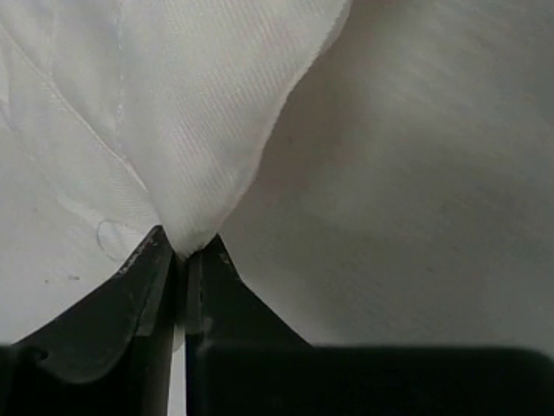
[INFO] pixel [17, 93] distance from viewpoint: 0.191 m
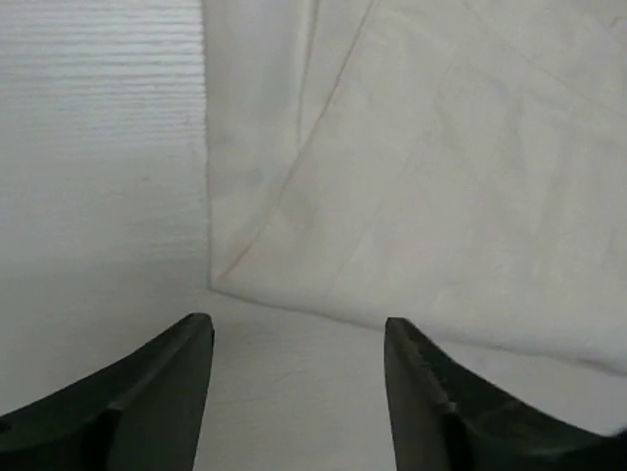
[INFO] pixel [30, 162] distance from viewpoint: 0.240 m
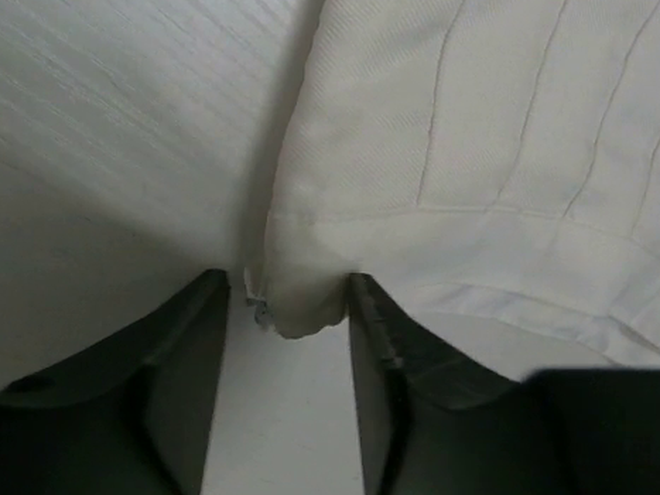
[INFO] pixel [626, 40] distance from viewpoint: 0.170 m
